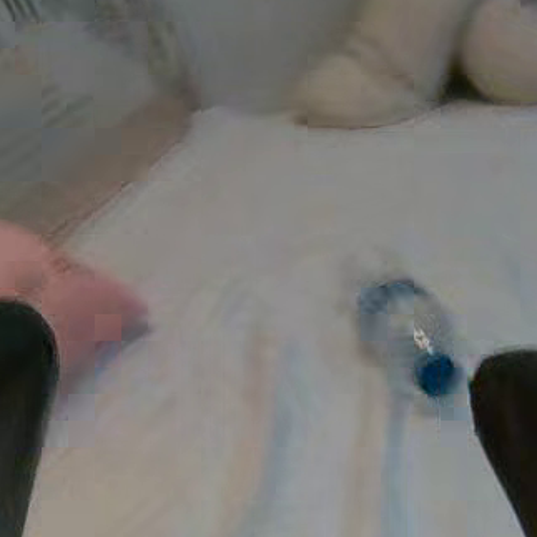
Question: Is the pixel column number of the bottle at x=403, y=323 lower than that of the image's centre column?
a) no
b) yes
Answer: a

Question: Say someone nudges the blue cap at x=436, y=373 straight toward the middle of the picture. Would it slide right or left?
a) left
b) right
Answer: a

Question: Does the left side of the frame lie nearer to the bottle at x=403, y=323 than the right side does?
a) yes
b) no
Answer: b

Question: Would the blue cap at x=436, y=373 have to move leftward in the picture to reach its centre?
a) yes
b) no
Answer: a

